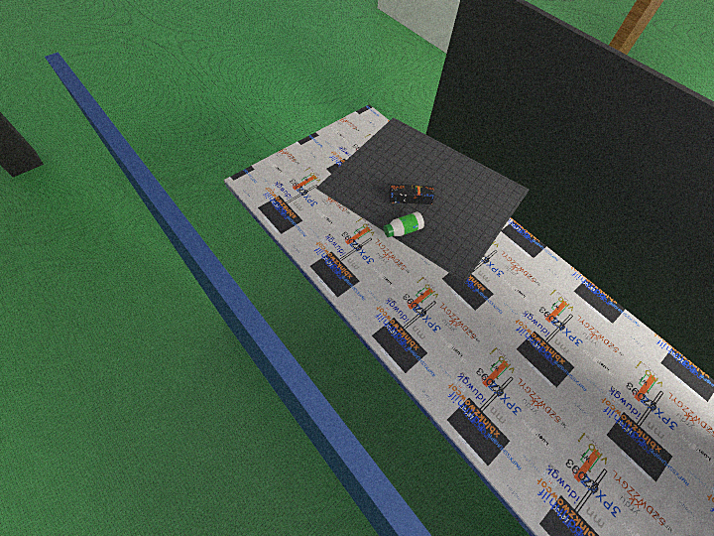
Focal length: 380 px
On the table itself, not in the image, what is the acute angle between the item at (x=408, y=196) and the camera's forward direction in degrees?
86 degrees.

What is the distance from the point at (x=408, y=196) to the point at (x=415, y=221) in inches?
3 inches.

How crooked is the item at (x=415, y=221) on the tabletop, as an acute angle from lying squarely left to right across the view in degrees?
24 degrees.

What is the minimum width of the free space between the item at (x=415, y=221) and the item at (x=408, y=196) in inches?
2 inches.

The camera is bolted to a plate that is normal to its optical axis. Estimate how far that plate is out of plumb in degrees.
60 degrees.

